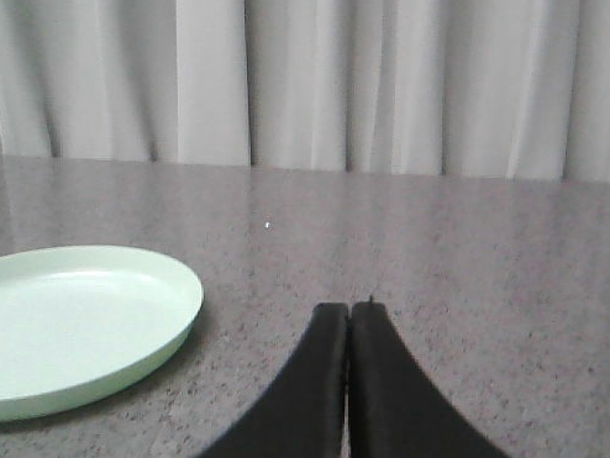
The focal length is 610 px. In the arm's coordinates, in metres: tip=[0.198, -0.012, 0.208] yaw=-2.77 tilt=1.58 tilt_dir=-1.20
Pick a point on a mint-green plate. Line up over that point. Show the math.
Mint-green plate: at (82, 300)
Going straight down, the gripper lands at: (350, 345)
Error right in the picture ~ -0.175 m
Error up in the picture ~ 0.278 m
Picture right, in the arm's axes = (cos(yaw), sin(yaw)) = (cos(-2.77), sin(-2.77)) = (-0.932, -0.363)
Picture up, in the arm's axes = (-sin(yaw), cos(yaw)) = (0.363, -0.932)
Move = error right * picture right + error up * picture up = -0.175 * (-0.932, -0.363) + 0.278 * (0.363, -0.932) = (0.264, -0.196) m
Goal = tip + move = (0.198, -0.012) + (0.264, -0.196) = (0.462, -0.208) m
Length of the move = sqrt(0.264**2 + (-0.196)**2) = 0.329 m
Already lined up (within 0.02 m)? 0.329 >= 0.02, so no
